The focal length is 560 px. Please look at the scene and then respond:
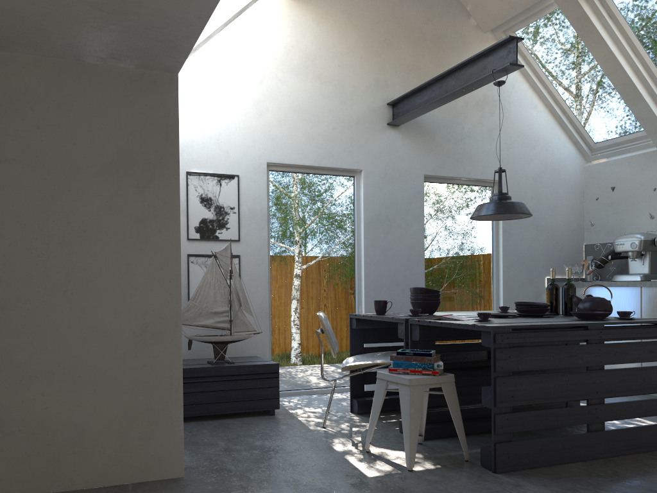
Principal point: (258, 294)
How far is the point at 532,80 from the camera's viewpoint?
6007 mm

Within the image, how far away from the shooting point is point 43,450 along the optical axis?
8.98 feet

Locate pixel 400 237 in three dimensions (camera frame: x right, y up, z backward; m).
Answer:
(1.40, 0.56, -5.52)

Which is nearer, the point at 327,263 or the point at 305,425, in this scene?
the point at 305,425

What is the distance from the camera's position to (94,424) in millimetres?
2818

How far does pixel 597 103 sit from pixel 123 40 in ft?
17.5

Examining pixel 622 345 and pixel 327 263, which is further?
pixel 327 263

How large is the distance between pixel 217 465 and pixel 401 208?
3.40 metres

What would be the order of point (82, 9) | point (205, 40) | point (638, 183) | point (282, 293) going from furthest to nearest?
point (638, 183), point (282, 293), point (205, 40), point (82, 9)

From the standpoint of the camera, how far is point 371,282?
5.41 m

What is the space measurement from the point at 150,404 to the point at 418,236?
3620 millimetres

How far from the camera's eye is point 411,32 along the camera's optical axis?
5542mm

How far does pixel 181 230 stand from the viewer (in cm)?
478

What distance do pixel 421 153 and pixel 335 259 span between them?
141 cm

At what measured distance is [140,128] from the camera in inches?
114

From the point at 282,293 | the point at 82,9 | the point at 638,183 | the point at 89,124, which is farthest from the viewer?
the point at 638,183

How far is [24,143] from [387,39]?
13.3ft

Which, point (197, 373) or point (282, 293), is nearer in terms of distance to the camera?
point (197, 373)

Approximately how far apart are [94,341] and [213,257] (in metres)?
1.74

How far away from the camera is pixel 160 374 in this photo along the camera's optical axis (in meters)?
2.93

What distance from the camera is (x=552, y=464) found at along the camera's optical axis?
314 cm

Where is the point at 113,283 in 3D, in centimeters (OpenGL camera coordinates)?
(-74, 6, -284)

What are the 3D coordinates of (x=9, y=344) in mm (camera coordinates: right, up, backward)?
(-1197, -239, -2682)
